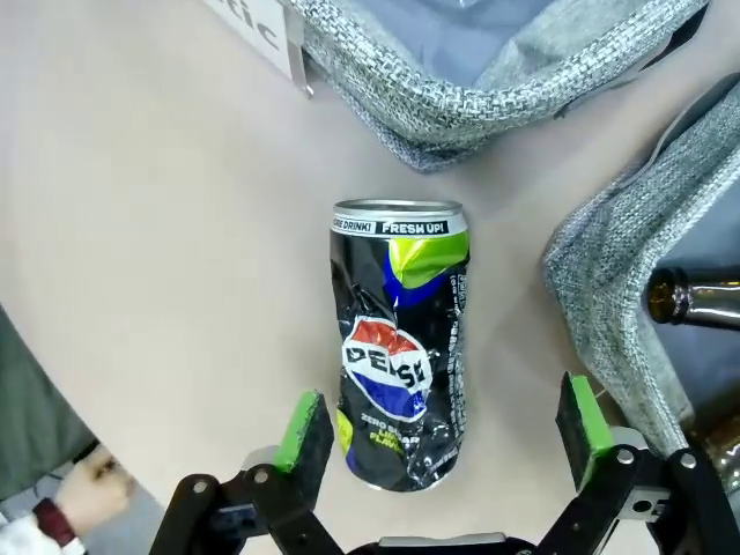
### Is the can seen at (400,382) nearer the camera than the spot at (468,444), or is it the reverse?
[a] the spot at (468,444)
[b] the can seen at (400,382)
b

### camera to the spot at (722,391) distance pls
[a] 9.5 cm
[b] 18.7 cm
b

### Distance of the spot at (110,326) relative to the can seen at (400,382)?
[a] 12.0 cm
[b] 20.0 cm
b

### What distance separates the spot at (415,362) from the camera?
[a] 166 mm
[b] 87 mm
a

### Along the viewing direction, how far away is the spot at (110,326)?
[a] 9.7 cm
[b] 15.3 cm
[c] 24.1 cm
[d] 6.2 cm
c

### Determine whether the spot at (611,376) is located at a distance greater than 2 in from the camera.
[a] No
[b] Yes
b

